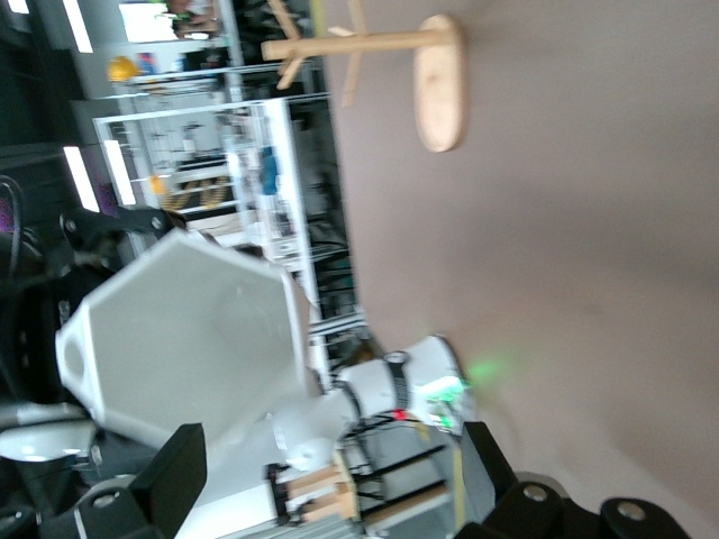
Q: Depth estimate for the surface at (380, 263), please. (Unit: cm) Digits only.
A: 132.2
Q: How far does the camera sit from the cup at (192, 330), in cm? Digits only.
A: 26.4
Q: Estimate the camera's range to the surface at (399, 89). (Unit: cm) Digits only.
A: 93.0
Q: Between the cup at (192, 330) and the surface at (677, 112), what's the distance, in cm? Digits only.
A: 45.0
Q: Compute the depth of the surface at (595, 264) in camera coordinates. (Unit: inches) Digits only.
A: 20.6
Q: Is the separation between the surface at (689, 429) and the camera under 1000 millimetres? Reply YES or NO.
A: YES
